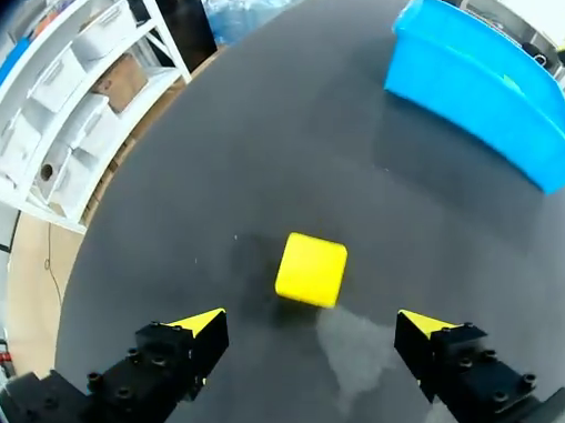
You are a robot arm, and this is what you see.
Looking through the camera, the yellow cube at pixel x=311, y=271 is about 11 cm away.
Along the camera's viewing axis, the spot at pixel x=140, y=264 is 15 cm out.
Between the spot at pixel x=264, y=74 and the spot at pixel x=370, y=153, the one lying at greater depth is the spot at pixel x=264, y=74.
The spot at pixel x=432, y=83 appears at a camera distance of 14 cm.
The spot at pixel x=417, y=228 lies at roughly 14 cm from the camera.
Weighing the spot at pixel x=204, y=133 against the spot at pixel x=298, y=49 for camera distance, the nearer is the spot at pixel x=204, y=133.
